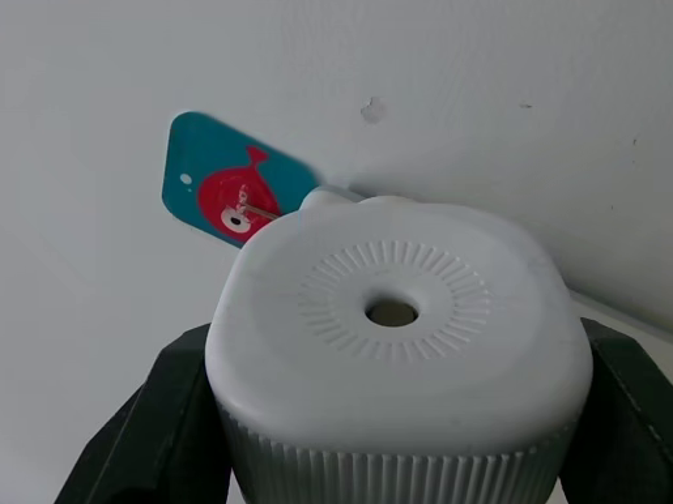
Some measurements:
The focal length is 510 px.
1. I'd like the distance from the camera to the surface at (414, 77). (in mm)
195 millimetres.
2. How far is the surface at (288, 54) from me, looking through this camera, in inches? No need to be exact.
8 inches.
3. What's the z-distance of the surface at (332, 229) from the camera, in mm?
92 millimetres.
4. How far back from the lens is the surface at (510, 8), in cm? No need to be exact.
17 centimetres.
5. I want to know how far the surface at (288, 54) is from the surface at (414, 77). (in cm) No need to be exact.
5 centimetres.
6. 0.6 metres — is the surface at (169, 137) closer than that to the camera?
Yes.
